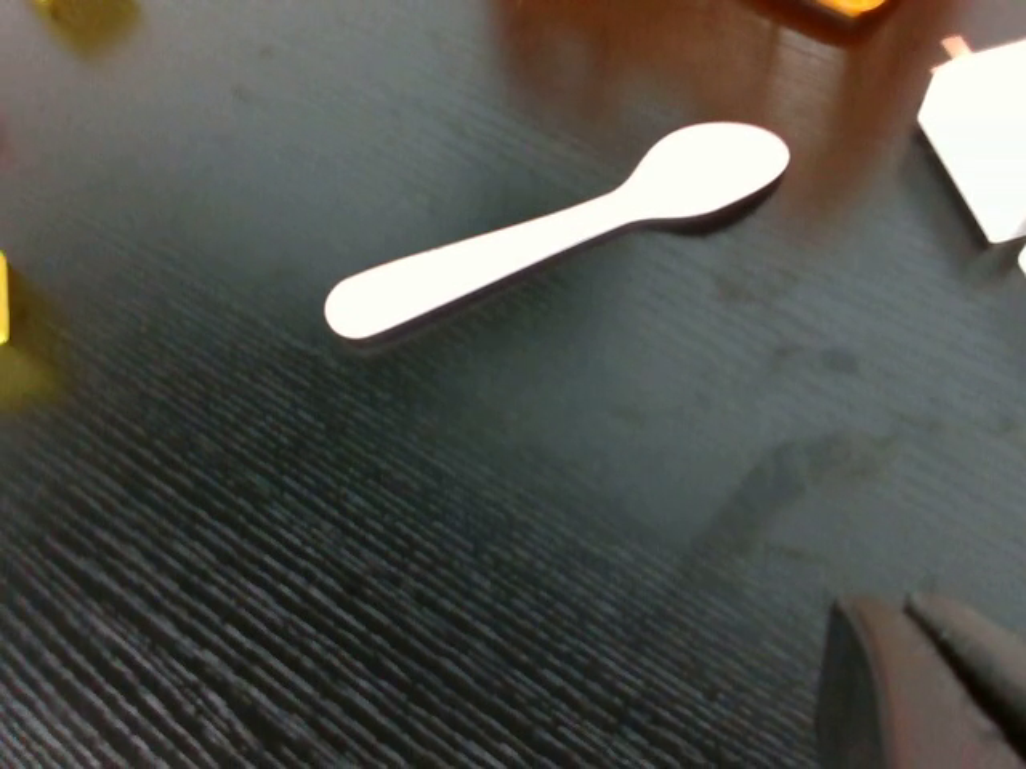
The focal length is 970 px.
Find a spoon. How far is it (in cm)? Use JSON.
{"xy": [561, 233], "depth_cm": 32.2}
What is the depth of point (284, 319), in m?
0.314
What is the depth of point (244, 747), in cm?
25.5
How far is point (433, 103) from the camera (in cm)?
35.1
